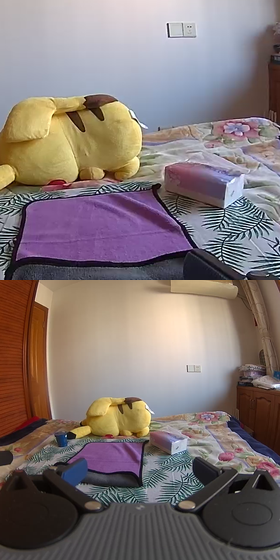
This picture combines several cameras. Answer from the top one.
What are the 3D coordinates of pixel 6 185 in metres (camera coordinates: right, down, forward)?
(-0.325, 0.110, 0.796)

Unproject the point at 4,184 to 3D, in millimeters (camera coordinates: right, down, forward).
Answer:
(-323, 105, 780)

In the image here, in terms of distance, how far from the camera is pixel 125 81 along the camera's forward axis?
1930 mm

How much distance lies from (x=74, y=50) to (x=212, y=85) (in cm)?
83.3

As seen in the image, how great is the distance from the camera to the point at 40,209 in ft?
2.19

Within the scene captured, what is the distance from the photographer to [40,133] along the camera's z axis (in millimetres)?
820

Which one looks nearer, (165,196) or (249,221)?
(249,221)

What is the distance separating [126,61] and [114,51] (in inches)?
3.46

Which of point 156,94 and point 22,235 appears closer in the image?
point 22,235

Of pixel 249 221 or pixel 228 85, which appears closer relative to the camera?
pixel 249 221

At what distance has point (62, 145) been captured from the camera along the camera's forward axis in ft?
2.81

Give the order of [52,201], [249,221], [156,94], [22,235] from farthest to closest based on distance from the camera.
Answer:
[156,94], [52,201], [249,221], [22,235]

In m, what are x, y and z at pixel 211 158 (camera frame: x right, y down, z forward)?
(0.206, 0.049, 0.988)

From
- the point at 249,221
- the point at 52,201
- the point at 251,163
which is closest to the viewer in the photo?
the point at 249,221

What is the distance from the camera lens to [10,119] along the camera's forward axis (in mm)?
814

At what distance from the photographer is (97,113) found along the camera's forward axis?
2.957 ft

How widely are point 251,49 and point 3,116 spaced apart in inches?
60.72

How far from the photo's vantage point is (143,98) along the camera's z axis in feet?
6.48

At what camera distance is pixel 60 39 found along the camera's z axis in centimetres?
179.9

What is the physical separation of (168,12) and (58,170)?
137.7 cm

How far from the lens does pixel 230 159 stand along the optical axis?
3.290ft

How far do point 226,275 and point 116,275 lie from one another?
1.174 ft

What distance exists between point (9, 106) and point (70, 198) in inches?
49.81
